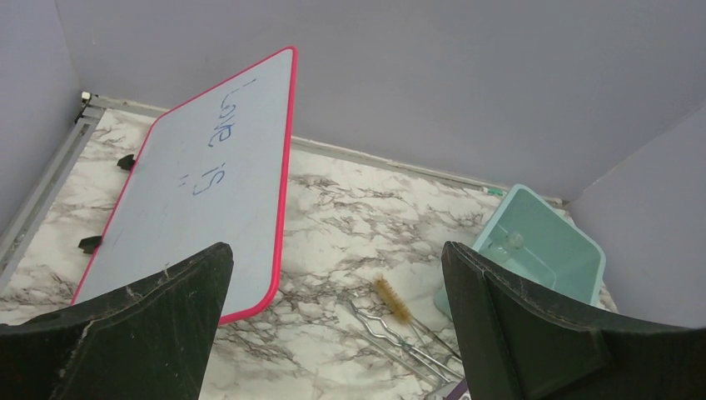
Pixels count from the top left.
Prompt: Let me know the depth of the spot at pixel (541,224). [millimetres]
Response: 715 mm

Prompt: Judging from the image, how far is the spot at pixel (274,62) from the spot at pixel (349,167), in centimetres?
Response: 29.3 cm

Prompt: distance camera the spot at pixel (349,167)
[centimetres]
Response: 77.4 cm

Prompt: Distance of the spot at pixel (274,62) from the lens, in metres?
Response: 0.536 m

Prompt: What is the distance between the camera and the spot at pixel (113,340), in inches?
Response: 2.9 in

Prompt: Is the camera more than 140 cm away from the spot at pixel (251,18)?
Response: No

